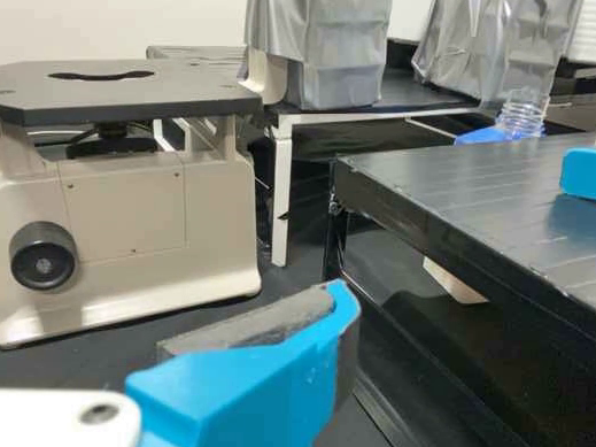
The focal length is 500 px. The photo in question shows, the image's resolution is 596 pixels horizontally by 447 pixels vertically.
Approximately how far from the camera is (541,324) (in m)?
0.20

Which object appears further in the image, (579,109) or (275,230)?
(579,109)

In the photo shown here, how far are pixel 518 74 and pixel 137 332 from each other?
428 mm

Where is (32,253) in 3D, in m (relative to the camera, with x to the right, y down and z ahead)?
(-0.182, 0.021, 0.340)

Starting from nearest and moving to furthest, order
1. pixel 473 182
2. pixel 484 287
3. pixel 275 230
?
pixel 484 287 → pixel 473 182 → pixel 275 230

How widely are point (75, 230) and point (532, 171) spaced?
32.1 cm

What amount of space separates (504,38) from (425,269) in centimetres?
22.9

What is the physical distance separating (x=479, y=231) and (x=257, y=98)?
19.5 centimetres

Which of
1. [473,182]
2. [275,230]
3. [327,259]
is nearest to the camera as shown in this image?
[473,182]

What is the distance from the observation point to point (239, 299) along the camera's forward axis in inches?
18.08

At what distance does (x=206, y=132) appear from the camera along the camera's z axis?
1.421ft

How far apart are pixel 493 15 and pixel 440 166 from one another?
0.774 feet

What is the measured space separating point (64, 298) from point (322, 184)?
1.292 ft

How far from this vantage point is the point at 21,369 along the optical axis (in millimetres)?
360

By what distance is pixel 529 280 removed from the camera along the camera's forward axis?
204mm

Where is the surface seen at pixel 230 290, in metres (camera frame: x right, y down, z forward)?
(-0.061, 0.060, 0.446)

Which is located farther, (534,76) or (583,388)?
(534,76)

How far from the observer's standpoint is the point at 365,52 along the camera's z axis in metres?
0.44

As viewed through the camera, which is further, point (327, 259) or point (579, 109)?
point (579, 109)

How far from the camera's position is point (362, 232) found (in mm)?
563

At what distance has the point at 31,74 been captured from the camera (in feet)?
1.30

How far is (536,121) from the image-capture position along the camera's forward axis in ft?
1.40

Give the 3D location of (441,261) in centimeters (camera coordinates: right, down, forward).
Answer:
(7.1, 1.9, 25.2)
